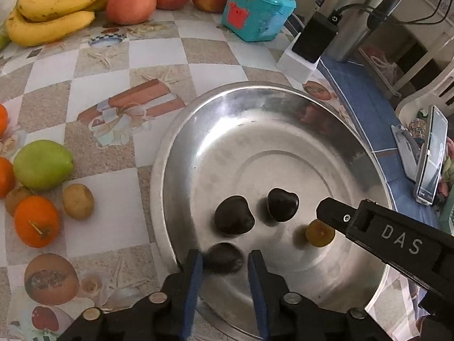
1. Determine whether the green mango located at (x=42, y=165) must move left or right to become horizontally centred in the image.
Right.
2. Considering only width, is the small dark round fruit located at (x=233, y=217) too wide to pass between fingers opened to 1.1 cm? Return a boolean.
True
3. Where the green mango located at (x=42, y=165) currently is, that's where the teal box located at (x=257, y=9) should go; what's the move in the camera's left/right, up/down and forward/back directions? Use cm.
17.6 cm to the left / 22.7 cm down / 9.6 cm back.
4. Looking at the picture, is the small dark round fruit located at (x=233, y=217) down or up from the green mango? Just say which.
Down.
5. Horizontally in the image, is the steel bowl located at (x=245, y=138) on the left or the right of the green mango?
Right.
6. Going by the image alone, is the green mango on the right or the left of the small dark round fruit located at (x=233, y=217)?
Left.
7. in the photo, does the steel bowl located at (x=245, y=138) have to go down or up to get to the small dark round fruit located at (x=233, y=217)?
Down.
